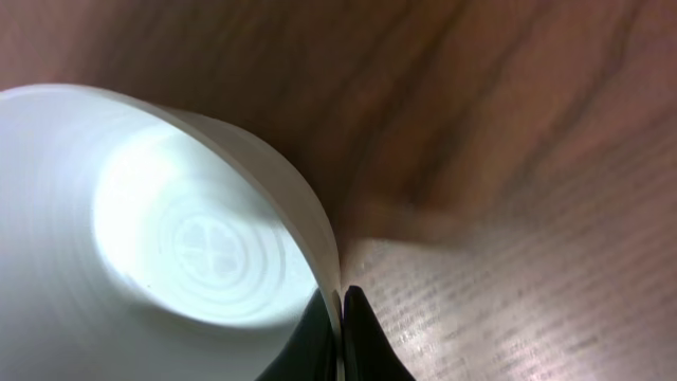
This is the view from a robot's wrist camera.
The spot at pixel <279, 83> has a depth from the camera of 11 cm.
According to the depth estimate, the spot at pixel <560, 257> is 10 cm from the camera.
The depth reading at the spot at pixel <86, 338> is 12 cm.
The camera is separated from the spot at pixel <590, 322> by 10 cm.
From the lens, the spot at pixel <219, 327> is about 14 cm away.
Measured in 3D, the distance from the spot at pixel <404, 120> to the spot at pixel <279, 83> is 4 cm.
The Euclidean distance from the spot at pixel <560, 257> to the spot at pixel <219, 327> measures 12 cm.
